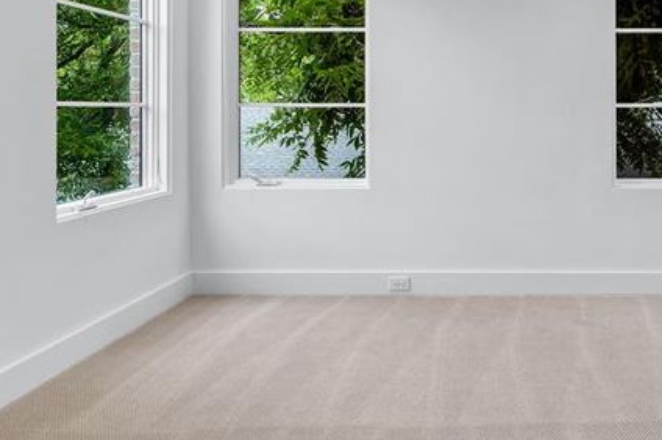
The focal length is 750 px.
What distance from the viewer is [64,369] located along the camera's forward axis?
146 inches

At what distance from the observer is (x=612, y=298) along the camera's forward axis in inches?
173

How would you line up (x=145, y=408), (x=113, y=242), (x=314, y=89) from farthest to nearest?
(x=314, y=89) → (x=113, y=242) → (x=145, y=408)

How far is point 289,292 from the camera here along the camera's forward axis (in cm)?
485

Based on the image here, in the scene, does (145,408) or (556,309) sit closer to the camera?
(145,408)

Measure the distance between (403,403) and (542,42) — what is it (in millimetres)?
2408

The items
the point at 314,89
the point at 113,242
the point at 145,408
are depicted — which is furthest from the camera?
the point at 314,89

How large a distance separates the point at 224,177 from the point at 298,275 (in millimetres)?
762

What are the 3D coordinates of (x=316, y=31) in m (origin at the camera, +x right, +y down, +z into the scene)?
(-0.09, -1.18, 4.74)

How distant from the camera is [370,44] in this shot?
4567mm

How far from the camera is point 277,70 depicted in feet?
15.9

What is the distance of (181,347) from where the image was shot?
3936 mm

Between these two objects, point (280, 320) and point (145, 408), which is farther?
point (280, 320)

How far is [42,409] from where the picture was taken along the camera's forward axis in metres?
3.27

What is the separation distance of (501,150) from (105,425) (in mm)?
2591

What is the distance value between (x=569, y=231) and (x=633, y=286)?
1.69 ft

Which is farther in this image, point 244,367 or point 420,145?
point 420,145

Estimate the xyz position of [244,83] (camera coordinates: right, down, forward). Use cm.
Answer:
(-53, -87, 490)

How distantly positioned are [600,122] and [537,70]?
19.7 inches

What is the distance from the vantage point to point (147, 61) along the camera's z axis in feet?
14.8

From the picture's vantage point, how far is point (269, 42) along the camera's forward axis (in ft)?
15.9

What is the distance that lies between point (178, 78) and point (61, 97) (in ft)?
3.56

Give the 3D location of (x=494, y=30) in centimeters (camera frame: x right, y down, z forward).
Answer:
(98, -115, 440)
